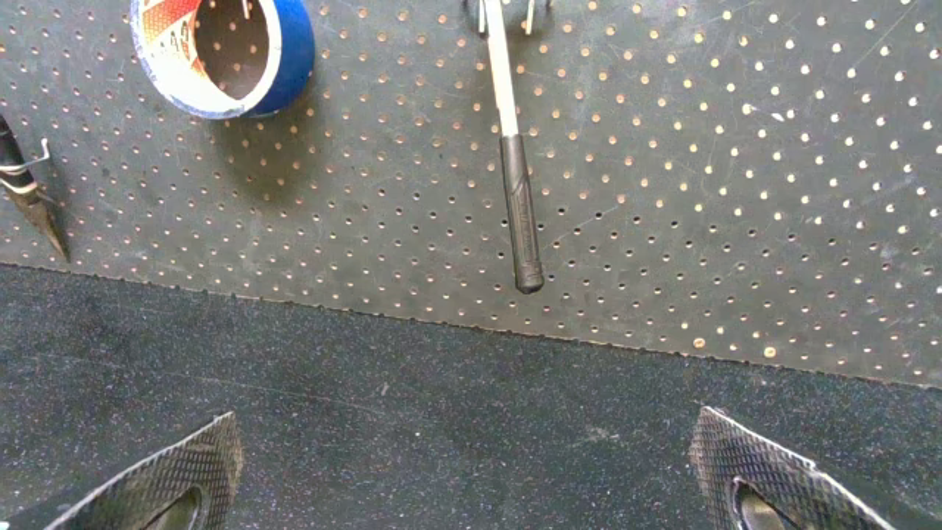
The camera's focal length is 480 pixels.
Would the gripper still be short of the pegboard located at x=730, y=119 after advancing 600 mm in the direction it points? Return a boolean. False
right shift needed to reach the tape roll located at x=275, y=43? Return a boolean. False
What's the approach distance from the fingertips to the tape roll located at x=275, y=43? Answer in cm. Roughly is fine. Approximately 22 cm
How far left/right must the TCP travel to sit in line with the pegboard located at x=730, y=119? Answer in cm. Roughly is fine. 16 cm to the right
